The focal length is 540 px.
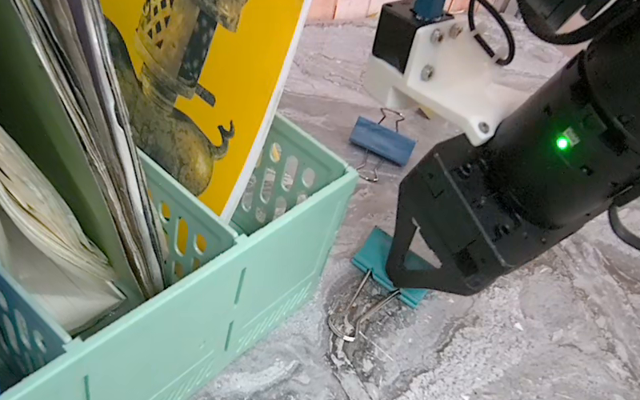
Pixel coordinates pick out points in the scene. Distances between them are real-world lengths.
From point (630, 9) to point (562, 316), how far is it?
0.213 meters

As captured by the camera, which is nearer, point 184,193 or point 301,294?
point 184,193

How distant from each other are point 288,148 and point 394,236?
3.18 inches

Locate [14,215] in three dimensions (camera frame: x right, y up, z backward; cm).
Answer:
(-11.3, -0.6, -18.9)

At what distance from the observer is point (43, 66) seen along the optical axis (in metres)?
0.167

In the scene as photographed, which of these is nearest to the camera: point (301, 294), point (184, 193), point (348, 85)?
point (184, 193)

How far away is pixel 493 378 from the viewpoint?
0.321 meters

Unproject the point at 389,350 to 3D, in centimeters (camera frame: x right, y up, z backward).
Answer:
(3.9, -8.5, -31.2)

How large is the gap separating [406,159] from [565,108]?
21.0 cm

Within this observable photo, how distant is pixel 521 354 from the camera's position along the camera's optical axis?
340mm

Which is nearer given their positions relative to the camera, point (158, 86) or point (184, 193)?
point (184, 193)

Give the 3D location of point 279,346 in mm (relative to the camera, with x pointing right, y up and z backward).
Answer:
(-24, -78, -292)

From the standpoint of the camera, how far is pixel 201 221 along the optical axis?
0.753 feet

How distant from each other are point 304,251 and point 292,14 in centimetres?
10.2

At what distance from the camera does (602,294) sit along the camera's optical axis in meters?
0.407

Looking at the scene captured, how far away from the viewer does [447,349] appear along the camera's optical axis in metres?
0.327

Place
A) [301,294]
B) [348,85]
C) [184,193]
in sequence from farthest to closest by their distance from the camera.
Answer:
[348,85]
[301,294]
[184,193]

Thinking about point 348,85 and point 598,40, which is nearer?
point 598,40

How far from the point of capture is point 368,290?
0.343 metres

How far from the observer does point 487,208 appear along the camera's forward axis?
0.860 feet

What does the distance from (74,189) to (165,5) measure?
0.104 metres

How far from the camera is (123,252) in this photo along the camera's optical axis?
0.770ft

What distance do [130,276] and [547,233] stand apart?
201 mm
